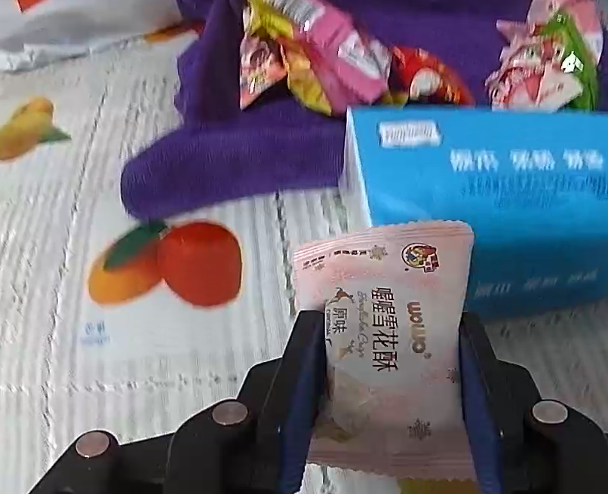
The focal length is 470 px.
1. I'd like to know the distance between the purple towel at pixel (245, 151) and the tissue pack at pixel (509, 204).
128 mm
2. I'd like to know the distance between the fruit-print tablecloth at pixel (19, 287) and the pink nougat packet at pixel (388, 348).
207 mm
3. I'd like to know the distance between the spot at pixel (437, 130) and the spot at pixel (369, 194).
47 mm
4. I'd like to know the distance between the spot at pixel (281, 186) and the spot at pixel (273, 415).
178 mm
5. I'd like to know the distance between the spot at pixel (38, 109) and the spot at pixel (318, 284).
299 mm
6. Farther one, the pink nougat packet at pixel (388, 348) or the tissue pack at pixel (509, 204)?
the tissue pack
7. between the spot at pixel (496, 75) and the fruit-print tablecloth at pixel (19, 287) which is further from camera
the spot at pixel (496, 75)
